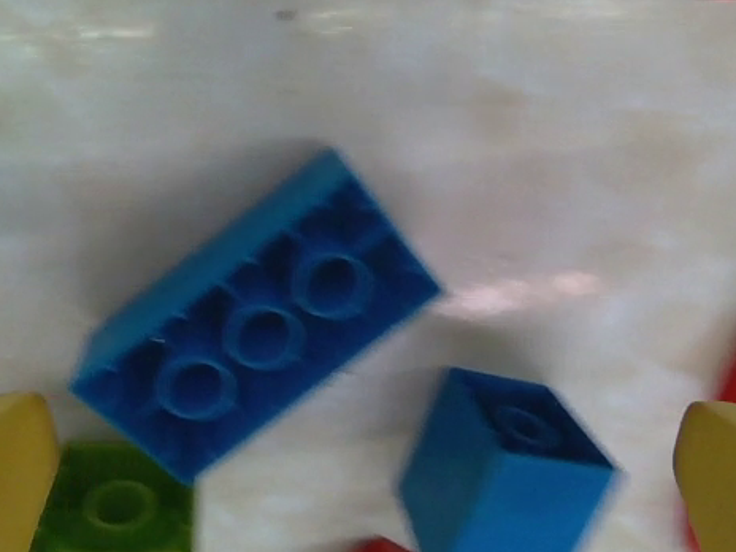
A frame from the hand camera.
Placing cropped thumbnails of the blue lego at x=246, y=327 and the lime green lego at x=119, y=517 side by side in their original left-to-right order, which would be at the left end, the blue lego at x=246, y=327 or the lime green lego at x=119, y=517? The lime green lego
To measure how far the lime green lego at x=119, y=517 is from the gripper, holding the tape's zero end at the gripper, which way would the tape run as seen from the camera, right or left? Left
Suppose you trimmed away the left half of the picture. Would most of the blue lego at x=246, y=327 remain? No
